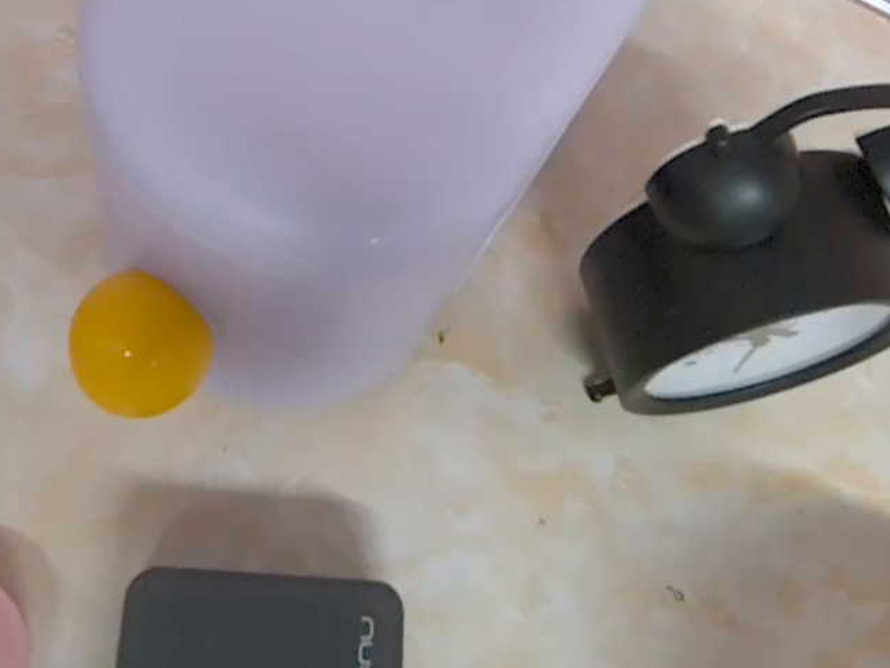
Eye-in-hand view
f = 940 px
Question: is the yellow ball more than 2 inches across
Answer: No.

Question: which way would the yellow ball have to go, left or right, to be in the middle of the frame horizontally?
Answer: right

